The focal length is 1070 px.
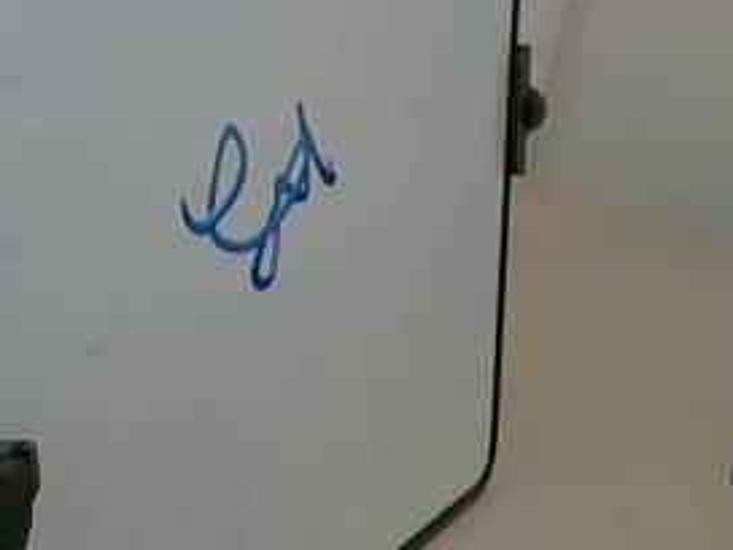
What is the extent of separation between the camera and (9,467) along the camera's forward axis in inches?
3.73

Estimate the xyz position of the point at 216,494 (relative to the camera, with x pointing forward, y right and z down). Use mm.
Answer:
(174, -25, 37)

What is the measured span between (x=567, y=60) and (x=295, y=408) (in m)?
0.654

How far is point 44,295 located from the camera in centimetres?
13.6

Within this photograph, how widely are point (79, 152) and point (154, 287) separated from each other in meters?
0.025

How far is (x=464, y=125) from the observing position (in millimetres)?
244

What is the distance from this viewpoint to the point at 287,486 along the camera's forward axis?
195mm

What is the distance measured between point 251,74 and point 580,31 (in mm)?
664

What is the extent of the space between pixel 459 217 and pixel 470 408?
5.1 cm

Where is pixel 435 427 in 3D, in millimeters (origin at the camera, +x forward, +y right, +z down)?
(250, 16, 36)

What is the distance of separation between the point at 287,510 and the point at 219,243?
0.057 metres

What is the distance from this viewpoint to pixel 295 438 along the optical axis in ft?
0.639

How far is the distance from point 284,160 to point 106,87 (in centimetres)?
4.4

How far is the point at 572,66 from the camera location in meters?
0.801

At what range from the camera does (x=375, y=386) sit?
22.1 centimetres

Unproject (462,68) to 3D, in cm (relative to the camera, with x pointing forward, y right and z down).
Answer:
(23.9, 2.0, -4.4)

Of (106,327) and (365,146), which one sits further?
(365,146)

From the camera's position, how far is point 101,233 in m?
0.144

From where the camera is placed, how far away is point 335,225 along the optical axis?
198 mm
